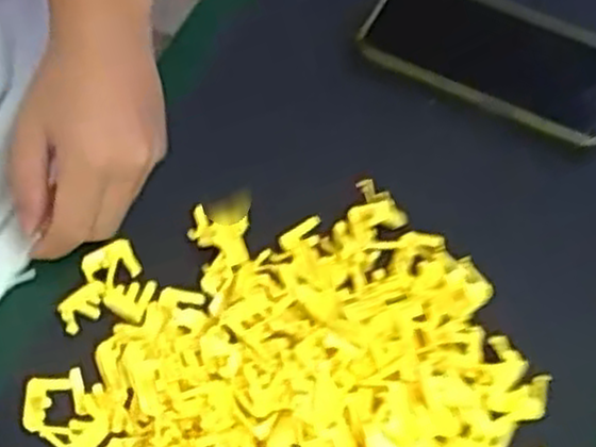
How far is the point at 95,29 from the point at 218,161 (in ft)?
0.695

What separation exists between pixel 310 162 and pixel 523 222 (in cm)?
16.6

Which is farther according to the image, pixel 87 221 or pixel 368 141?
pixel 368 141

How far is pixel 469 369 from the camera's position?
0.425 metres

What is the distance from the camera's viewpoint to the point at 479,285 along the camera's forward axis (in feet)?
1.478

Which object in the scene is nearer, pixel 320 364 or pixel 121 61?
pixel 320 364

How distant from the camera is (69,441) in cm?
41.3

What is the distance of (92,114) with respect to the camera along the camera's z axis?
16.60 inches

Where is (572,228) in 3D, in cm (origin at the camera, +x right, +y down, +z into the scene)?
(16.9, 0.3, 50.8)

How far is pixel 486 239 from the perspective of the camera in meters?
0.537

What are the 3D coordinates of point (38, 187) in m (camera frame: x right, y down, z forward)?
(-0.140, -0.019, 0.443)

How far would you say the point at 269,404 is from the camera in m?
0.391

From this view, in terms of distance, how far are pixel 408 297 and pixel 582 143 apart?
14.5 centimetres

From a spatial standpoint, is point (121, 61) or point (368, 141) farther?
point (368, 141)

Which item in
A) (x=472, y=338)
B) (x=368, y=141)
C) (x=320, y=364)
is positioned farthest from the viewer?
(x=368, y=141)

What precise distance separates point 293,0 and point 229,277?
25.3 centimetres

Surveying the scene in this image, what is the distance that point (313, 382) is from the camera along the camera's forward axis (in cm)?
38.5

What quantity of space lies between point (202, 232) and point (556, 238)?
0.724 feet

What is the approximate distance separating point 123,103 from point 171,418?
164 millimetres

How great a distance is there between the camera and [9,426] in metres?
0.439

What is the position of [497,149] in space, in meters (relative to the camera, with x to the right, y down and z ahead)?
(0.129, -0.048, 0.534)

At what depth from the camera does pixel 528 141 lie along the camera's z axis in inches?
20.51

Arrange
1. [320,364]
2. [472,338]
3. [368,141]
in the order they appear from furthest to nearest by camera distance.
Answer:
[368,141]
[472,338]
[320,364]
